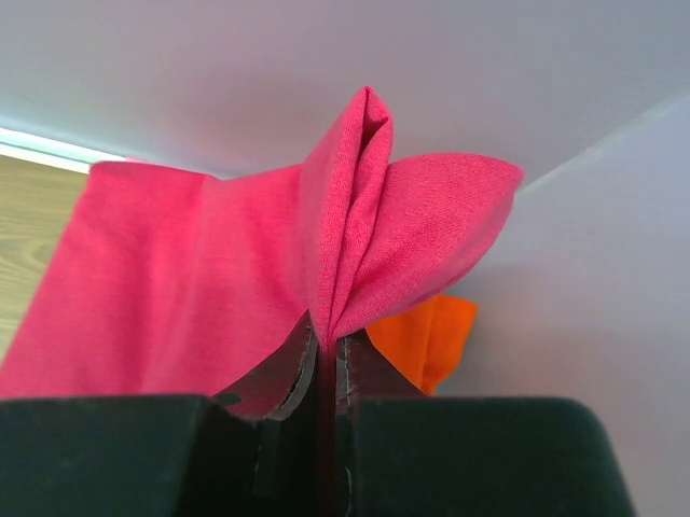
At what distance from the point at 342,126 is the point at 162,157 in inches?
8.66

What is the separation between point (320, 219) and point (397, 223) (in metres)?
0.021

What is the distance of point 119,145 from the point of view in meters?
0.291

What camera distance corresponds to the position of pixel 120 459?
31 mm

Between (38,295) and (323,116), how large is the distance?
0.586 ft

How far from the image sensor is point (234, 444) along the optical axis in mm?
42

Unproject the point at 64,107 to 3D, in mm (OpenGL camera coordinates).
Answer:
(-171, 93, -255)

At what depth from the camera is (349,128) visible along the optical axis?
0.409ft

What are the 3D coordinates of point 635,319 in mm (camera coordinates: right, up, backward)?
(128, -26, -188)

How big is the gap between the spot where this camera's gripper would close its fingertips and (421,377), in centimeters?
13.7

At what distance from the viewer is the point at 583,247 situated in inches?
8.86

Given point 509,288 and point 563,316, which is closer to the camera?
point 563,316

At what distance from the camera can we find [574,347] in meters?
0.218

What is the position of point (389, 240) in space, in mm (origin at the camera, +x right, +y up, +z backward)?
(12, 6, -117)

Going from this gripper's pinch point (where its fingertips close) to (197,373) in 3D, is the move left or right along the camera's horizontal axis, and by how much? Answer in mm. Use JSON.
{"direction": "left", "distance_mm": 69}

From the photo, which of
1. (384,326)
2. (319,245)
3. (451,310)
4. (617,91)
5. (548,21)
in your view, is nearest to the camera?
(319,245)

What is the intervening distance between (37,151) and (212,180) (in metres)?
0.131

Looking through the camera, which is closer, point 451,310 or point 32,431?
point 32,431

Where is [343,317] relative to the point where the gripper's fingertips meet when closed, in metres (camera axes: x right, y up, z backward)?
(0.004, 0.005, 0.037)

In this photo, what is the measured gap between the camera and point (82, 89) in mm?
236

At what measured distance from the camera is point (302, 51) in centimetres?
18.8

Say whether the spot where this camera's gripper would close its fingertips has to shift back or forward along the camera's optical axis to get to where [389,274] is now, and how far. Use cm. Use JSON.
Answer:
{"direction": "back", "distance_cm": 3.3}

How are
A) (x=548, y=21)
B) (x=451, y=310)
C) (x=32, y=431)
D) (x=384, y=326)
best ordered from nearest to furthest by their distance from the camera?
1. (x=32, y=431)
2. (x=548, y=21)
3. (x=384, y=326)
4. (x=451, y=310)

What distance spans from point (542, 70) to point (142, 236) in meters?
0.226

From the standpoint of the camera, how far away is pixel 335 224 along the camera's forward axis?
11.5 cm

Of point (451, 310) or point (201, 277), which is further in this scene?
point (451, 310)

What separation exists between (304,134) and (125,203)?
116 mm
